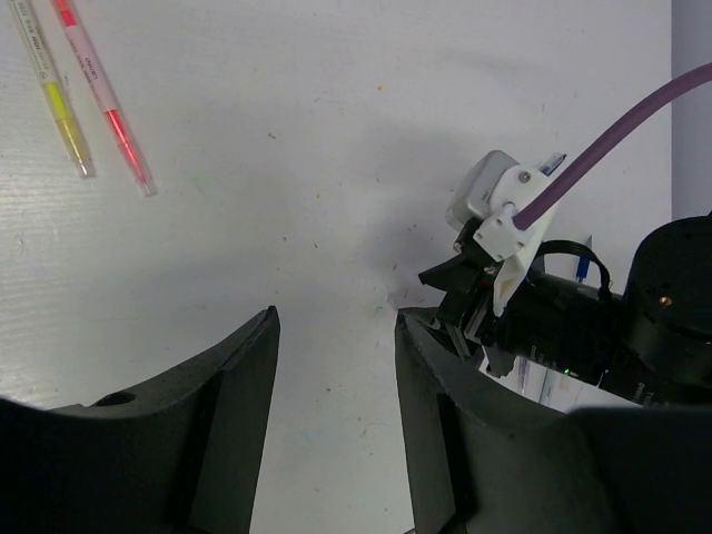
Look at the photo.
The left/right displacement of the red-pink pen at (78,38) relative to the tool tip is 15.9cm left.
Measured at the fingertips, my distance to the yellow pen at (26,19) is 25.4cm.
